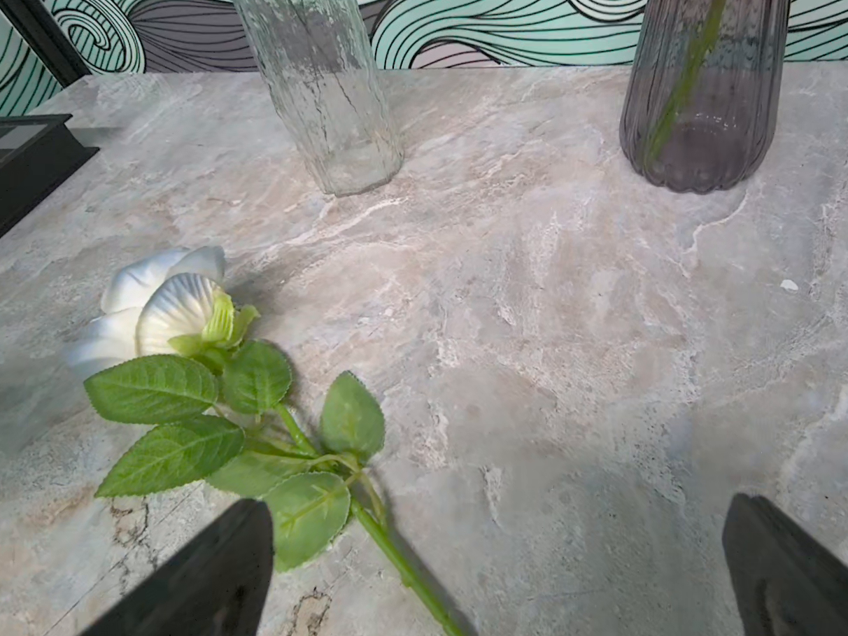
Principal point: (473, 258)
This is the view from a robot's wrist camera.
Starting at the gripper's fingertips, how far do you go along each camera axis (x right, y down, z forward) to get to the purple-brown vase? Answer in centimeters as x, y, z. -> (12.8, -14.0, 19.4)
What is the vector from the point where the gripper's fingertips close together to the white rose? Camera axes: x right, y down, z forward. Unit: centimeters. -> (-17.7, -3.0, 15.6)
